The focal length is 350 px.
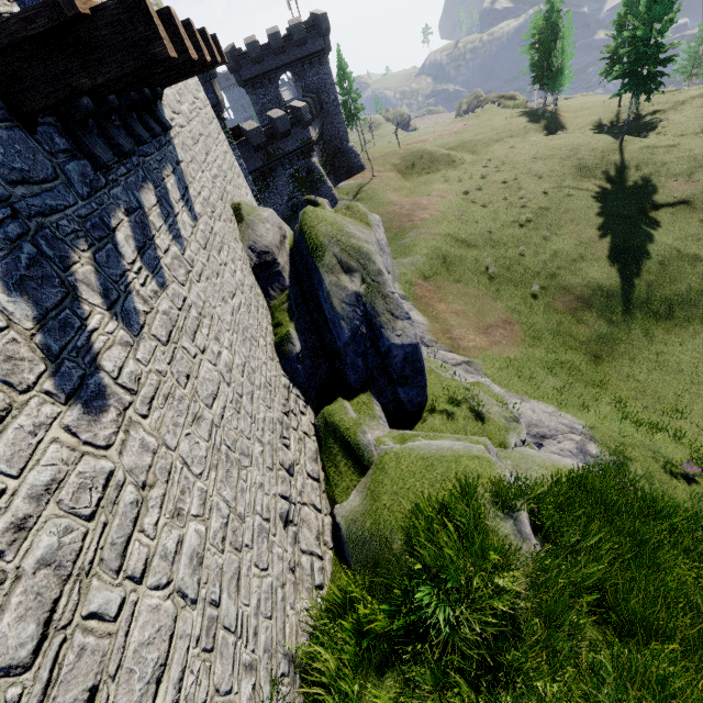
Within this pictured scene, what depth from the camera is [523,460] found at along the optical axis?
10.2 meters

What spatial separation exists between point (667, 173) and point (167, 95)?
42.4 m

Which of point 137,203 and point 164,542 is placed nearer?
point 164,542

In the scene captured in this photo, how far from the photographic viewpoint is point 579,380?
2117 centimetres

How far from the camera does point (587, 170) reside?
118 feet

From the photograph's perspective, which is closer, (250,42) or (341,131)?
(250,42)

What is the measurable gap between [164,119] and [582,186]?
39.7 m

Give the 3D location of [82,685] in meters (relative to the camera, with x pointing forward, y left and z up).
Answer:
(2.52, 1.92, -2.39)

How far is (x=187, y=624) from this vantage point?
364 cm

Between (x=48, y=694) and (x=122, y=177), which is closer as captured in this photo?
(x=48, y=694)

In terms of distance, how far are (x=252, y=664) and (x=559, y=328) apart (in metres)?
26.0

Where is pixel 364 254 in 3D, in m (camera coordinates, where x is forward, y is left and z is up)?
(11.86, -0.43, 3.28)

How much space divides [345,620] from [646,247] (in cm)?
3411

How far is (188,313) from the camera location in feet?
19.6

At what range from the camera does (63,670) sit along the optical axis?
2.43 m

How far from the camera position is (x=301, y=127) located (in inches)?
1389

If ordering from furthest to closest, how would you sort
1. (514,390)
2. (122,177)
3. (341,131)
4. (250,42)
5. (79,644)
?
1. (341,131)
2. (250,42)
3. (514,390)
4. (122,177)
5. (79,644)

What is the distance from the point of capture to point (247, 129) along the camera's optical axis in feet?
104

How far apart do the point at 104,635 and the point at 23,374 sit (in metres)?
2.19

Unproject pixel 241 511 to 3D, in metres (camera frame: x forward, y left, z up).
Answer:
(5.46, 1.72, -2.48)

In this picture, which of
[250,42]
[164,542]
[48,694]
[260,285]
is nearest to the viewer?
[48,694]

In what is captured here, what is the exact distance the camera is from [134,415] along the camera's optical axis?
3926 millimetres

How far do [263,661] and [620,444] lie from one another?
16846mm
